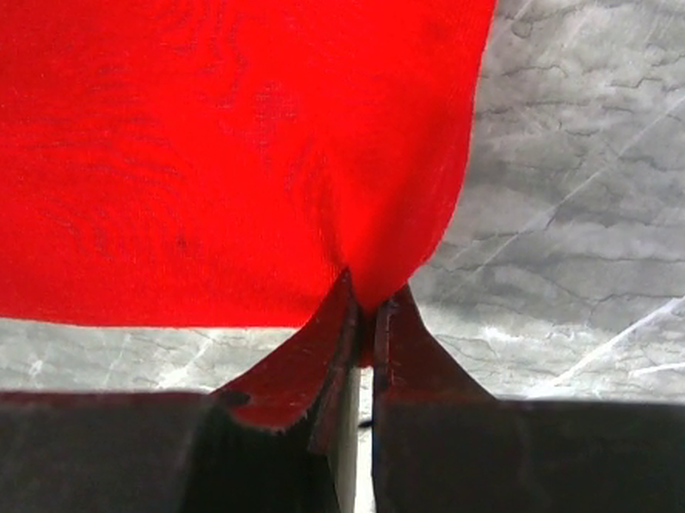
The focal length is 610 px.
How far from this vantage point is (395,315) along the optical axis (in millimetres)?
113

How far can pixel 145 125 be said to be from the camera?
131 mm

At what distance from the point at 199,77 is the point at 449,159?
53 millimetres

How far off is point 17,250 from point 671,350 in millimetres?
168

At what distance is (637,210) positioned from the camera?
0.404 ft

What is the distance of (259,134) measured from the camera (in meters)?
0.127

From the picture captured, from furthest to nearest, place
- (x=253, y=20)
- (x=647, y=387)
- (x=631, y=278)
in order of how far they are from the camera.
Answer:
(x=647, y=387), (x=631, y=278), (x=253, y=20)

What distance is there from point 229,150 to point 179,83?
0.017m

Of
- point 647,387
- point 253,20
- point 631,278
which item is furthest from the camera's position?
point 647,387

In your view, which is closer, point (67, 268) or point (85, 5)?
point (85, 5)

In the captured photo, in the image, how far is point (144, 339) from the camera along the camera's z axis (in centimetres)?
18.7

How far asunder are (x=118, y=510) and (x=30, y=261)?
15.0 centimetres

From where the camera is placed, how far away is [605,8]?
99mm

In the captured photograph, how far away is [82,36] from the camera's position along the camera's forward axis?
0.120 metres

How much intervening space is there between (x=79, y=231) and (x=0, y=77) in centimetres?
4.1

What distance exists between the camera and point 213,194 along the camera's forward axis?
0.458ft

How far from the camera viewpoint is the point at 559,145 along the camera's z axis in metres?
0.118

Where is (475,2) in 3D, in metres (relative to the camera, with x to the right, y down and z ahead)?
(0.023, -0.045, 0.102)

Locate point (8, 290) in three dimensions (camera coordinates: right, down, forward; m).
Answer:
(-0.091, 0.009, 0.174)

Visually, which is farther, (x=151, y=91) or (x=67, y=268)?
(x=67, y=268)

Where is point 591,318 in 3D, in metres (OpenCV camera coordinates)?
(0.061, 0.015, 0.146)

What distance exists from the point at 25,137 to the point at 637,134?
0.130 meters
